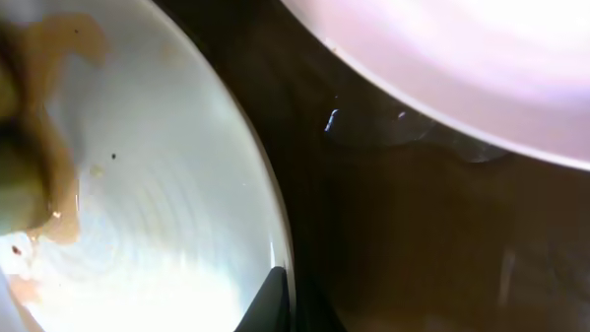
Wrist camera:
When pixel <542, 328> and pixel <137, 266> are compared by camera distance, the farther is pixel <137, 266>.
Pixel <419, 50> sits 77mm from the camera.
The estimated depth of pixel <122, 190> from the camera is 118mm.
Of pixel <330, 320> and pixel <270, 123>, the one sitting further away is pixel <270, 123>.
The camera sees pixel <505, 241> at a depth of 84mm.
